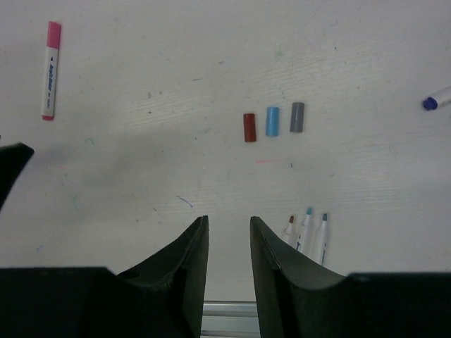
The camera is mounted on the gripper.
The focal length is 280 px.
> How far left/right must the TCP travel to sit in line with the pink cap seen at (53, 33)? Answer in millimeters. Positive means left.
219
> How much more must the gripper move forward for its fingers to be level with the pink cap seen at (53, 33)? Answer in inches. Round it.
11
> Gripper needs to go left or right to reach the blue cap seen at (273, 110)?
right
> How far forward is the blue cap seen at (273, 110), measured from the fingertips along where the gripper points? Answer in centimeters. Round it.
15
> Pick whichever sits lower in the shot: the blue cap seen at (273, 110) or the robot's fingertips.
the robot's fingertips
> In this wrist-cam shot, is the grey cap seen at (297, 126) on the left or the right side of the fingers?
right
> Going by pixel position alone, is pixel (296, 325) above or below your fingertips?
below
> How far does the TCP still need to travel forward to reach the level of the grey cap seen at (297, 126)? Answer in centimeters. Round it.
14
